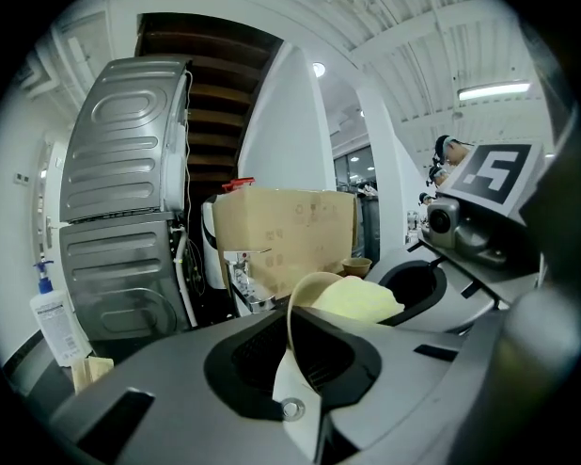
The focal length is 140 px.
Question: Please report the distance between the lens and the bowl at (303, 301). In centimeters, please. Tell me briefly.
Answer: The distance from the camera to the bowl at (303, 301) is 13 centimetres.

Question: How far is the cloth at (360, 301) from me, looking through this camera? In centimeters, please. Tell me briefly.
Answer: The estimated depth of the cloth at (360, 301) from the camera is 8 centimetres.

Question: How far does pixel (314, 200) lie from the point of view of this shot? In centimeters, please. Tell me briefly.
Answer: The camera is separated from pixel (314, 200) by 47 centimetres.

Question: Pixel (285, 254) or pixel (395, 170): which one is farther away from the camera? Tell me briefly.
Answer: Between pixel (285, 254) and pixel (395, 170), the more distant from the lens is pixel (395, 170).

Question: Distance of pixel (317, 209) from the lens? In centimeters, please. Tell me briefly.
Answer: The distance from the camera to pixel (317, 209) is 48 centimetres.

